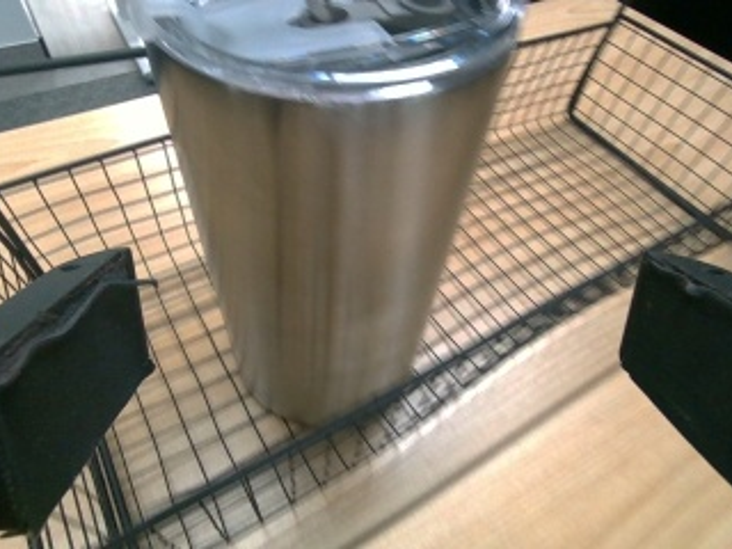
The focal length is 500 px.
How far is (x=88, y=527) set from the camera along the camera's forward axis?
0.608ft

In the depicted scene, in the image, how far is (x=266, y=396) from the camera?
8.07 inches

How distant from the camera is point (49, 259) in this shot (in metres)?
0.26

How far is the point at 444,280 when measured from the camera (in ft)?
0.89

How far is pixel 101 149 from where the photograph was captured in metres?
0.32

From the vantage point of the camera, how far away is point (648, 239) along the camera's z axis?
0.30 meters

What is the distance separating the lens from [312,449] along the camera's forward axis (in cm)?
21.0

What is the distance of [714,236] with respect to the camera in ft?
1.01

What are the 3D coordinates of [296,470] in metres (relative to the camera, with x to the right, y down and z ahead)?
(-0.029, 0.081, 0.204)

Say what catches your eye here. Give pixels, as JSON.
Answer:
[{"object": "steel tumbler", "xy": [330, 216]}]

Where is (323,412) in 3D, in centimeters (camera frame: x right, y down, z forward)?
(-1.7, 5.5, 19.8)
